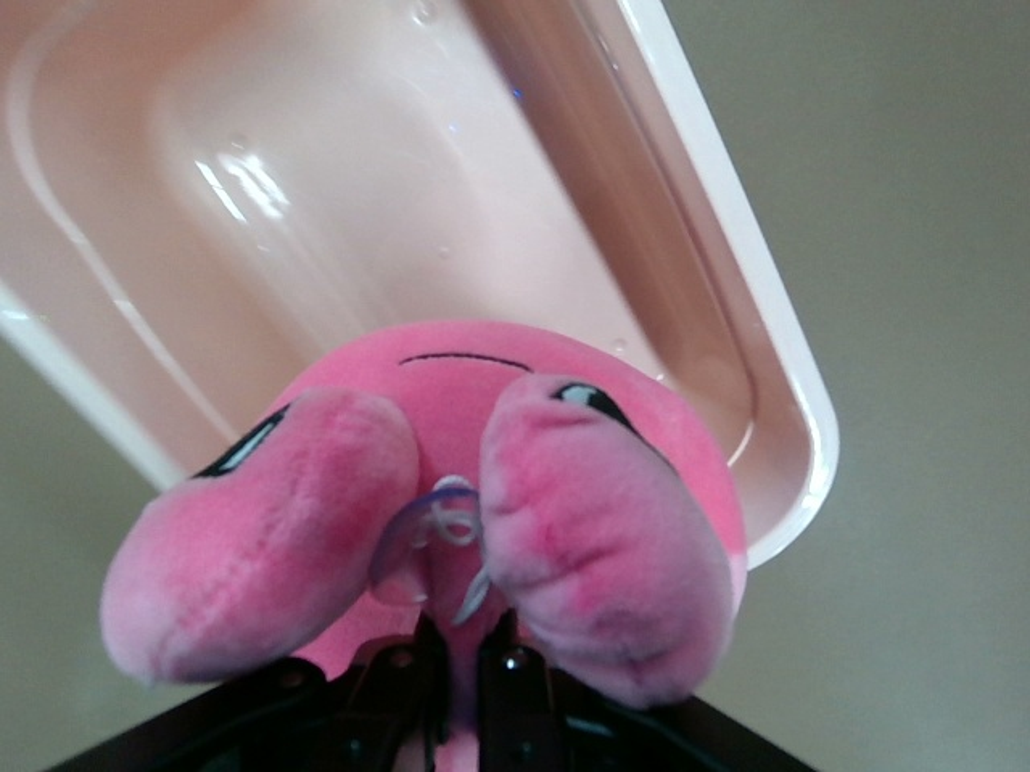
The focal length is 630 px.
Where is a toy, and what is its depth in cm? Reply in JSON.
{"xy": [485, 483], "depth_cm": 11.9}
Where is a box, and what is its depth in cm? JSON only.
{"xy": [707, 322], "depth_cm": 32.3}
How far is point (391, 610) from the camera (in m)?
0.131
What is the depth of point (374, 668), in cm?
11.6
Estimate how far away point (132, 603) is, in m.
0.097
